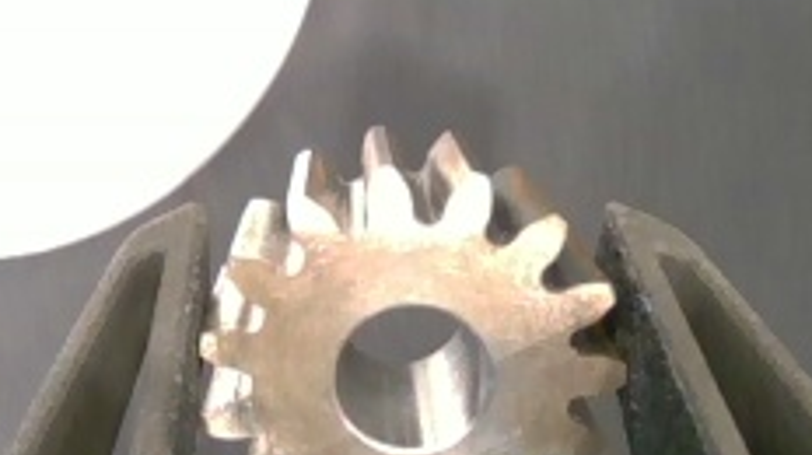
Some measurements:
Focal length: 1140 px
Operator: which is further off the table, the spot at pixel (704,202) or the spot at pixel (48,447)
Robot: The spot at pixel (48,447)
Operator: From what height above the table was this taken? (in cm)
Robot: 21.4 cm
